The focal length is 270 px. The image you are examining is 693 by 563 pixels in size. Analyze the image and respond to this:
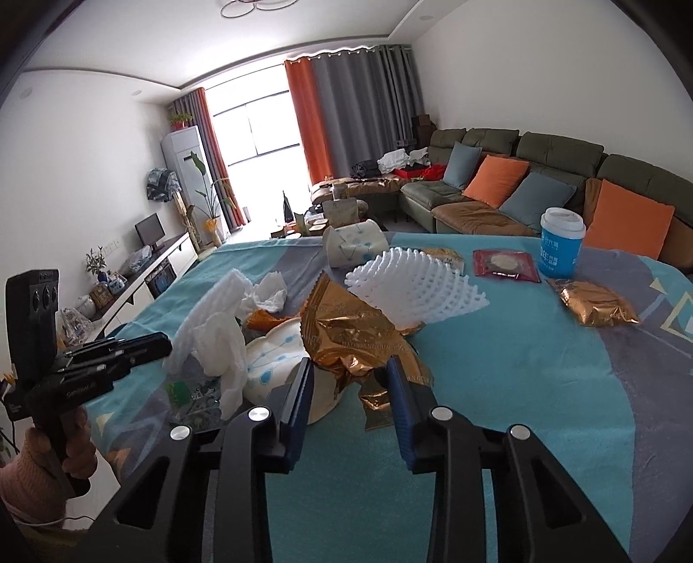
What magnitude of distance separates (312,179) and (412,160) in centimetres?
143.7

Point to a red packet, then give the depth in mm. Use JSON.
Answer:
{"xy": [505, 264], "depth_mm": 293}

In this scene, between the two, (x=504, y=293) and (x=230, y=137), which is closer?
(x=504, y=293)

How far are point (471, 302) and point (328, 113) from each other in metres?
3.67

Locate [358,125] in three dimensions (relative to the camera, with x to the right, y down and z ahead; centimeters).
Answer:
(13.9, -233.5, 302.8)

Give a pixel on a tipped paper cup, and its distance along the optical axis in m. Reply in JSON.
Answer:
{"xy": [355, 247], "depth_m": 0.335}

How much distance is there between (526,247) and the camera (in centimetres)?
31.7

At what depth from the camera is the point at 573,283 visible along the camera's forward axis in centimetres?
22.8

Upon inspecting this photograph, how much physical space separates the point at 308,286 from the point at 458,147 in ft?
7.19

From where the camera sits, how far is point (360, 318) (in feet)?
0.47

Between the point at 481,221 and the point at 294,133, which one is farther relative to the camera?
the point at 294,133

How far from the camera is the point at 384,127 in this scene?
3.06 meters

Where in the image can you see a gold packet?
(594, 303)

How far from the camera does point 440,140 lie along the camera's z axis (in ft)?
7.63

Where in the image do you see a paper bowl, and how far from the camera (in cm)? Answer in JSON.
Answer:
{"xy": [273, 360], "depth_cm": 17.6}

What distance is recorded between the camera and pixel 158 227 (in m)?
2.32

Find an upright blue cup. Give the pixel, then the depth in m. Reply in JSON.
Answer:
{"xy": [561, 249], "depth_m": 0.232}

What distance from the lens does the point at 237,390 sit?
0.15 meters

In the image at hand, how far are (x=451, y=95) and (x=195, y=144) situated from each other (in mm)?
3152

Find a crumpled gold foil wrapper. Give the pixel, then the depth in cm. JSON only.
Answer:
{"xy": [351, 334], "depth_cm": 13.6}

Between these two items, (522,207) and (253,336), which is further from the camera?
(522,207)

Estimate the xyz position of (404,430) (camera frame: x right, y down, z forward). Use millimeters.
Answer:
(18, 41, 75)

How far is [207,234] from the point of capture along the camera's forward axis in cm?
303.6
